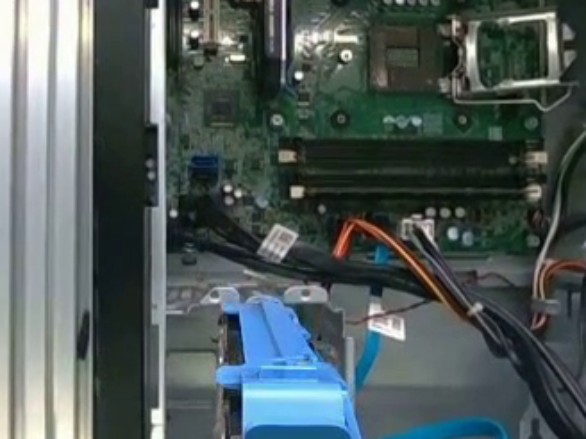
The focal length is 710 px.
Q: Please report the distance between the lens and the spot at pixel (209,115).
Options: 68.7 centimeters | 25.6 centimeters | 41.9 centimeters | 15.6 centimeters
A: 41.9 centimeters
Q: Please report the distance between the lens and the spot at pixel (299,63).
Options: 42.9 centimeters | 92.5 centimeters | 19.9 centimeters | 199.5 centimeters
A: 42.9 centimeters
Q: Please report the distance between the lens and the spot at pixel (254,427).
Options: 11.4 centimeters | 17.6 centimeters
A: 11.4 centimeters
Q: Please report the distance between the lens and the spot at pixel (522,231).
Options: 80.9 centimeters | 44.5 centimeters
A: 44.5 centimeters
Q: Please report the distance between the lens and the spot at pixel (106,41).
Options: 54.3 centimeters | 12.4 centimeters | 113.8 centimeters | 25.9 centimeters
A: 25.9 centimeters
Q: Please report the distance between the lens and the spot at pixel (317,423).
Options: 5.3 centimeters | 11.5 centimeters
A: 11.5 centimeters
